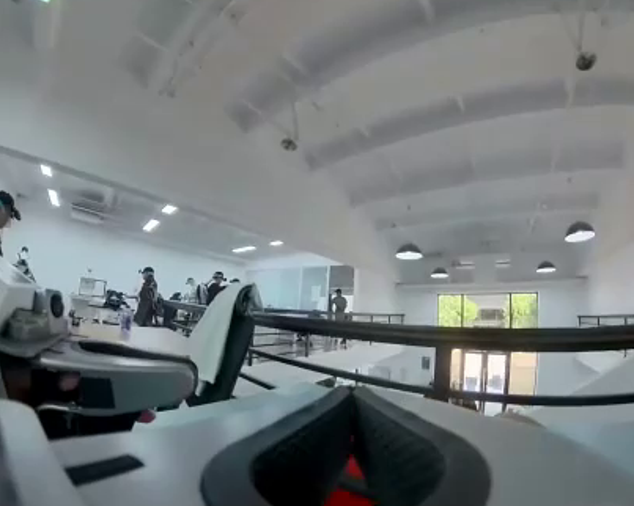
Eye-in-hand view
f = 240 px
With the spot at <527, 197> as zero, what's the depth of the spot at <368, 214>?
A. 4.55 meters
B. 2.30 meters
B
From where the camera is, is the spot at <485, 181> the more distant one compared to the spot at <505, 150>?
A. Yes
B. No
A
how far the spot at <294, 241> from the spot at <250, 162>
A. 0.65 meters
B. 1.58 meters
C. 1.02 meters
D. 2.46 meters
B
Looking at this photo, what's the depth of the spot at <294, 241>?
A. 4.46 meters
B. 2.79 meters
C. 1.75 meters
A
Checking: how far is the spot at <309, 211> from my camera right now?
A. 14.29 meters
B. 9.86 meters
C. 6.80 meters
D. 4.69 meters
D
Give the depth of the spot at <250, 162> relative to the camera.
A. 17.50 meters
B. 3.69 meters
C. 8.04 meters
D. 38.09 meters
B
